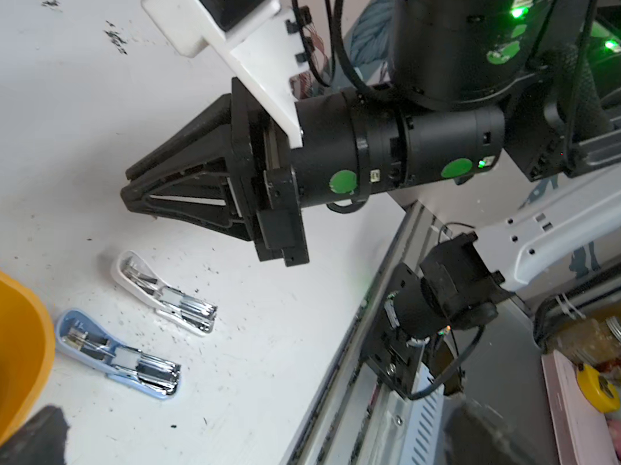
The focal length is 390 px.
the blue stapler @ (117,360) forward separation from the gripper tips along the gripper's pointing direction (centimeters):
15.8
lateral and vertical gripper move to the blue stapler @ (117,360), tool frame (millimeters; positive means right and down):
-103, 151
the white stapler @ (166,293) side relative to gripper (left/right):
left
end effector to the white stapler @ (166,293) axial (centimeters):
22.3
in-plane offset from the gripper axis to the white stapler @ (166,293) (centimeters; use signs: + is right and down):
-7.7, 14.4
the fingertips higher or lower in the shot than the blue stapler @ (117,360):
lower
